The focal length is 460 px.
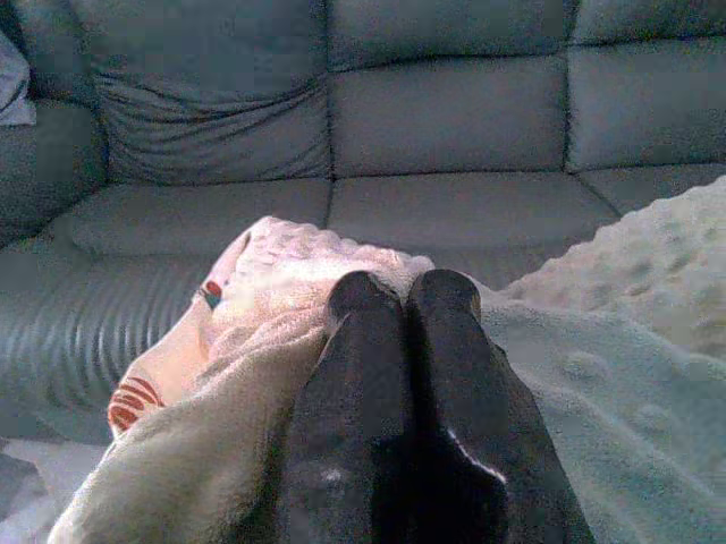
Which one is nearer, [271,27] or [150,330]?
[150,330]

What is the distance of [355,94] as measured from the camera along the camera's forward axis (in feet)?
3.294

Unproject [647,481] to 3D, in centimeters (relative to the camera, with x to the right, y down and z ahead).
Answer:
(5.0, 3.8, 8.1)

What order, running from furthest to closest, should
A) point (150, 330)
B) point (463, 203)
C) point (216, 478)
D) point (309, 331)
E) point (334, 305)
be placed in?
1. point (463, 203)
2. point (150, 330)
3. point (309, 331)
4. point (334, 305)
5. point (216, 478)

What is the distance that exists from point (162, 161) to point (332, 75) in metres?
0.411

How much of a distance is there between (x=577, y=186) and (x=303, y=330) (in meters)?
0.955

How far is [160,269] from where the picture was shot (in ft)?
2.341

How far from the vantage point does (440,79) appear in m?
0.983

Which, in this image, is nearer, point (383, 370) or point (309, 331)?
point (383, 370)

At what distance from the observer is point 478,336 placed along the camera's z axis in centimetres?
7.3

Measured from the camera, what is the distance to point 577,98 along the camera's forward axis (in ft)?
3.238

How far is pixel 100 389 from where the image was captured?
64.9 centimetres

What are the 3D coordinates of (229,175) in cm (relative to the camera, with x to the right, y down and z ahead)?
(-29.5, -20.4, 98.7)

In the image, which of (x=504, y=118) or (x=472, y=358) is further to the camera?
(x=504, y=118)

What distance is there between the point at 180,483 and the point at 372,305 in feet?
0.132

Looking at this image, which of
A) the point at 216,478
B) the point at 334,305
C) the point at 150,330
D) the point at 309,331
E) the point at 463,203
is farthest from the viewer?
the point at 463,203

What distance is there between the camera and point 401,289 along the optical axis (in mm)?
103

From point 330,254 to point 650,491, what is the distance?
0.315 feet

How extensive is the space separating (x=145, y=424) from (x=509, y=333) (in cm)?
7.6

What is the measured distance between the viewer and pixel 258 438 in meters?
0.071

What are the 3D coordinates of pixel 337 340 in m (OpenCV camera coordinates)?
(-0.005, 0.011, 0.073)

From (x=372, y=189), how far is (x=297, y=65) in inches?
12.04

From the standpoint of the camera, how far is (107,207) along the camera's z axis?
892mm
